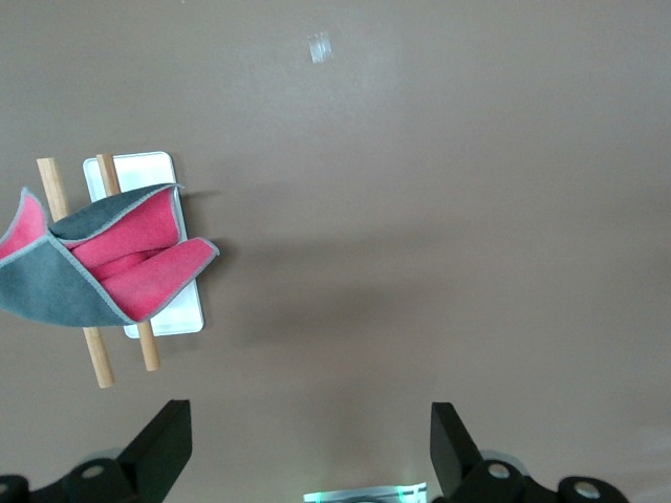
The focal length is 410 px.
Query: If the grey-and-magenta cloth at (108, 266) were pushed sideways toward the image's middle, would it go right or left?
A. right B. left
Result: A
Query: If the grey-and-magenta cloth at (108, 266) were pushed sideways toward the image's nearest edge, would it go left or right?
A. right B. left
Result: B
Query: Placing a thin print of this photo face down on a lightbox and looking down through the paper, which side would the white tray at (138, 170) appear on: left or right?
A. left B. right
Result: B
